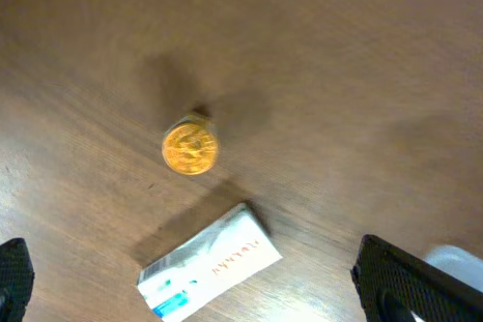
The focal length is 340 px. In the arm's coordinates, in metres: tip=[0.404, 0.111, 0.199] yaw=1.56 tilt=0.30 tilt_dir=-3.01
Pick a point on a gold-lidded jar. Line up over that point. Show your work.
Gold-lidded jar: at (190, 145)
Going straight down, the gripper lands at: (205, 148)
Offset right in the image ~ -0.011 m
Offset up in the image ~ 0.003 m
Image right, in the arm's axes = (cos(yaw), sin(yaw)) = (cos(1.56), sin(1.56)) = (0.011, 1.000)
Image up, in the arm's axes = (-sin(yaw), cos(yaw)) = (-1.000, 0.011)
Move = offset right * image right + offset up * image up = -0.011 * (0.011, 1.000) + 0.003 * (-1.000, 0.011) = (-0.003, -0.011) m
Target = tip + move = (0.404, 0.111) + (-0.003, -0.011) = (0.401, 0.100) m
Distance to move = sqrt((-0.003)**2 + (-0.011)**2) = 0.011 m
Already lined up (within 0.02 m)? 0.011 < 0.02, so yes
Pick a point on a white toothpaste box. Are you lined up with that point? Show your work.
White toothpaste box: at (229, 251)
Going straight down, the gripper lands at: (205, 148)
Offset right in the image ~ 0.021 m
Offset up in the image ~ -0.092 m
Image right, in the arm's axes = (cos(yaw), sin(yaw)) = (cos(1.56), sin(1.56)) = (0.011, 1.000)
Image up, in the arm's axes = (-sin(yaw), cos(yaw)) = (-1.000, 0.011)
Move = offset right * image right + offset up * image up = 0.021 * (0.011, 1.000) + (-0.092) * (-1.000, 0.011) = (0.092, 0.020) m
Target = tip + move = (0.404, 0.111) + (0.092, 0.020) = (0.496, 0.131) m
Distance to move = sqrt(0.092**2 + 0.020**2) = 0.094 m
Lined up (within 0.02 m)? 0.094 >= 0.02, so no
